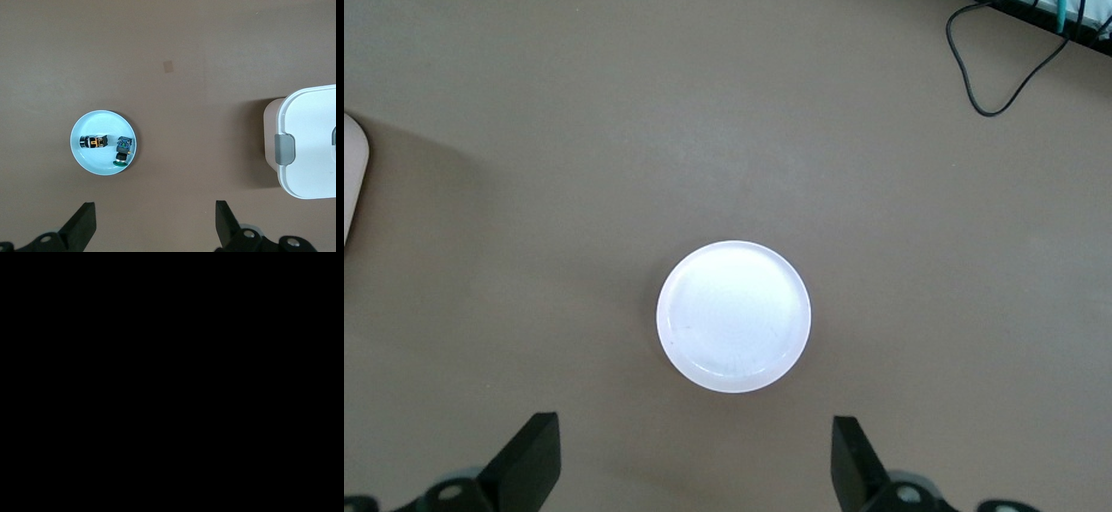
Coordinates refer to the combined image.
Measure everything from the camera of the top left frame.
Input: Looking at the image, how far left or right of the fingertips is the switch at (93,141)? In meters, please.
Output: Around 0.193 meters left.
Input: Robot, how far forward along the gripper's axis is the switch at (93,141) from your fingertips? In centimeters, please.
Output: 37.8 centimeters in the pointing direction.
